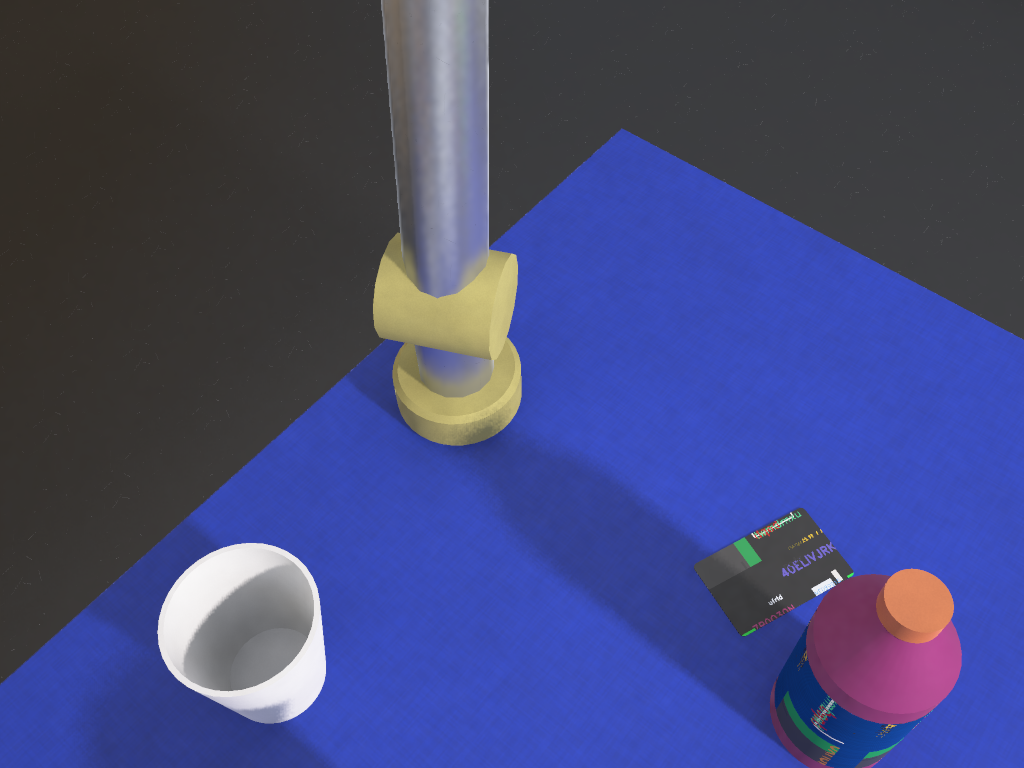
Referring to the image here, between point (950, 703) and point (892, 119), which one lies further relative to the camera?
point (892, 119)

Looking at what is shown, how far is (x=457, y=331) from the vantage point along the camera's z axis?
60.2 centimetres

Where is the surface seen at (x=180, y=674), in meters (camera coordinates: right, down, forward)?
(-0.169, 0.148, 0.519)

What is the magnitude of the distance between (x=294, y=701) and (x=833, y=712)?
0.288 meters

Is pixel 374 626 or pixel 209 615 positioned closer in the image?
pixel 209 615

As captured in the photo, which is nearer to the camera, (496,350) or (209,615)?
(209,615)

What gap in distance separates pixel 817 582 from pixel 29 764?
0.479 m

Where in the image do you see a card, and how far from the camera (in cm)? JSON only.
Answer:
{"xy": [772, 571], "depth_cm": 63.7}

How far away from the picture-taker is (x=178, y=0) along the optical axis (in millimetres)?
2376

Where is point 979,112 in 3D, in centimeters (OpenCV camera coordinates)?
(95.9, -55.7, 208.7)

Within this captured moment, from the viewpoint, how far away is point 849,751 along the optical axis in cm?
52.9

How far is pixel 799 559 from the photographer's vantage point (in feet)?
2.105

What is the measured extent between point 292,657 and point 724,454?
309 mm

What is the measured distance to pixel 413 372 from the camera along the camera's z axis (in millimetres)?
689

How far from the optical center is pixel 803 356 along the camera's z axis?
73.1cm

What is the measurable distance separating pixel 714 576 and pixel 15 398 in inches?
58.40

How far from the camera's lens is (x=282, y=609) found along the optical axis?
605 mm

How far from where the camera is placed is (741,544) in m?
0.648
